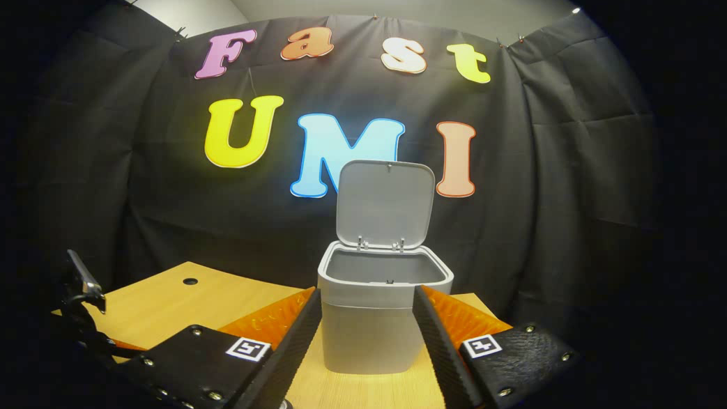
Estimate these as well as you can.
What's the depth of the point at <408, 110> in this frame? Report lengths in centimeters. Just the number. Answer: 68.1
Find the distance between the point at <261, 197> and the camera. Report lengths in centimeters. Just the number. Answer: 65.3
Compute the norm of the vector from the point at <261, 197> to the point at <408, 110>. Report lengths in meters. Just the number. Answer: 0.583
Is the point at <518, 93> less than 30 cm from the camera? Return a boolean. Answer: false
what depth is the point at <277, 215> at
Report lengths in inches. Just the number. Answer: 26.0
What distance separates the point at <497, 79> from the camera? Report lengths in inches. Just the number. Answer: 27.5
